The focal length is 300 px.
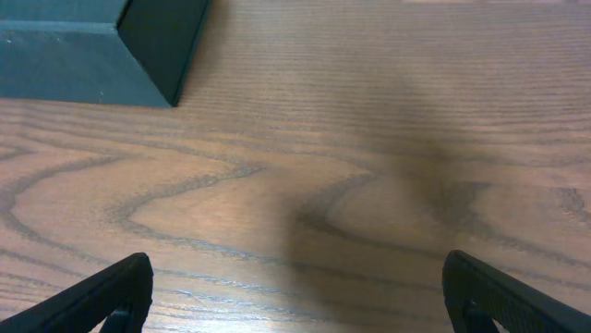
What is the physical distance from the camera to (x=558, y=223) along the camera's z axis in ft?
0.631

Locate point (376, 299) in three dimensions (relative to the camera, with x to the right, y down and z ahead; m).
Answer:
(0.051, 0.082, 0.182)

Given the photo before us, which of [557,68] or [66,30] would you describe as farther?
[557,68]

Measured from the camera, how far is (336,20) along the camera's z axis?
276mm

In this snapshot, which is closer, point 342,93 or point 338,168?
point 338,168

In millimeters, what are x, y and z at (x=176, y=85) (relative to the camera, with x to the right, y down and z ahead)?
(-97, -66, 250)

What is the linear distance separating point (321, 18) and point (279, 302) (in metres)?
0.243

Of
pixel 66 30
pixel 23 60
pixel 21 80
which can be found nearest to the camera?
pixel 66 30

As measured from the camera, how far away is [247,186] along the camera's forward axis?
21.7 centimetres

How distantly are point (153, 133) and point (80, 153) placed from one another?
0.060 m

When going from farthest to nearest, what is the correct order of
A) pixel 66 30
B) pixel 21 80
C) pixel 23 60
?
pixel 21 80
pixel 23 60
pixel 66 30

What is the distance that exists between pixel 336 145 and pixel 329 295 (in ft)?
0.341

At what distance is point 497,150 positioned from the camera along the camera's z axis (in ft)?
0.705

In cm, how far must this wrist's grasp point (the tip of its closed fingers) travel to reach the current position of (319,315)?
10.4

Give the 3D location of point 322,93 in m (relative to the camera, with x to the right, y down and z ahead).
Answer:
(0.025, -0.058, 0.245)

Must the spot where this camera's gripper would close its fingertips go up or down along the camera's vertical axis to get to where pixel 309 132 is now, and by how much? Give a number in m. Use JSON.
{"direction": "up", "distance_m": 0.060}

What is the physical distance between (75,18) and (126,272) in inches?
6.72

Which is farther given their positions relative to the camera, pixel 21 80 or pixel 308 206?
pixel 21 80

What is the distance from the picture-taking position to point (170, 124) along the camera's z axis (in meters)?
0.243

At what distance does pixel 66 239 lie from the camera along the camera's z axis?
0.692 ft

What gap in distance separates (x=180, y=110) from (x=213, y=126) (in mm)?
34

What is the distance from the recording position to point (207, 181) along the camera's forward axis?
0.221m

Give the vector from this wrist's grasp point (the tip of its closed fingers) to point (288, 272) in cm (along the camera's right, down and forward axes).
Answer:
(-0.2, 3.4, 9.7)

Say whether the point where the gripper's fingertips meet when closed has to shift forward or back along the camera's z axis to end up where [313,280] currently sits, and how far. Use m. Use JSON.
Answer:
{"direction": "forward", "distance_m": 0.094}

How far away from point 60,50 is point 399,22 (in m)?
0.266

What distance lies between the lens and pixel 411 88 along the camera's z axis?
0.791 ft

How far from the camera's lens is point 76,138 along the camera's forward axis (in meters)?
0.244
